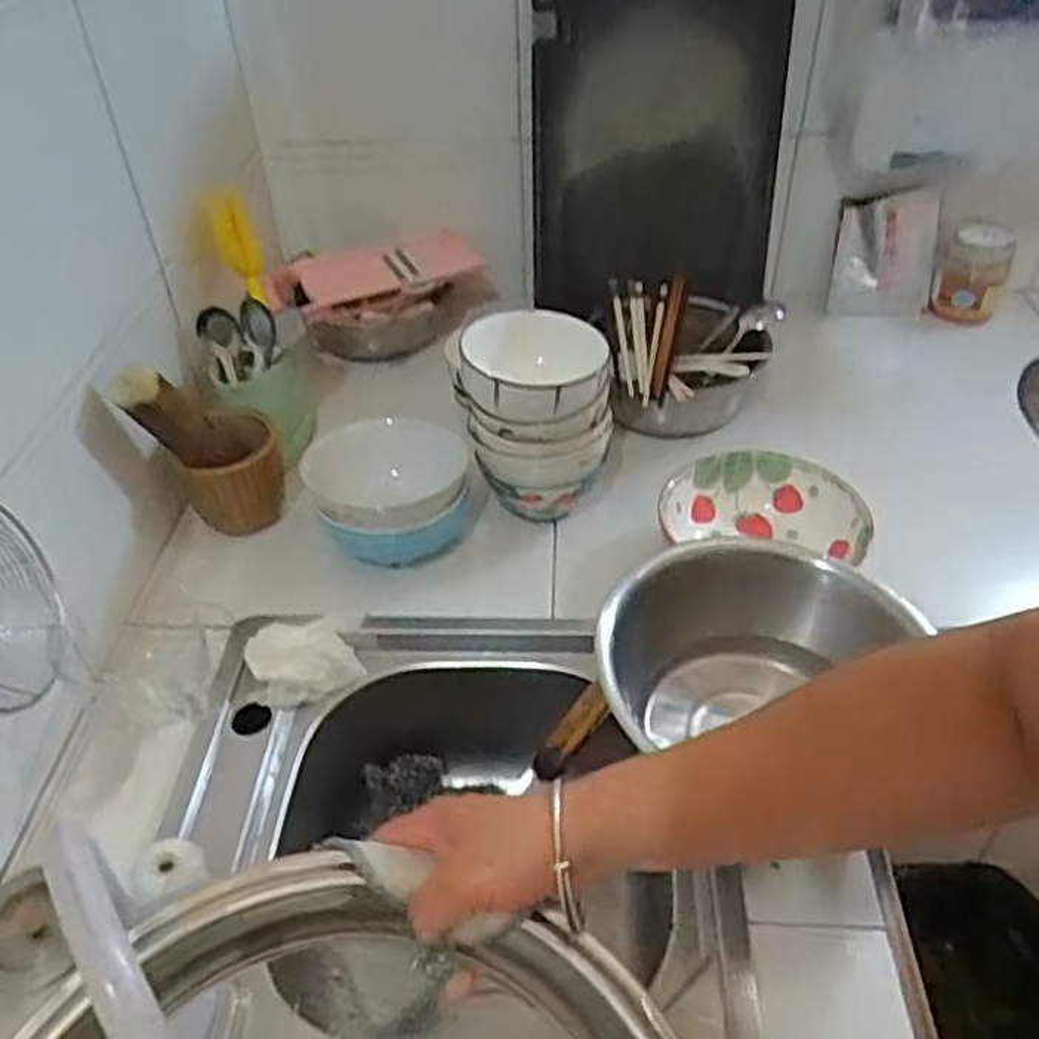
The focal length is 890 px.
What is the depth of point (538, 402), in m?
0.747
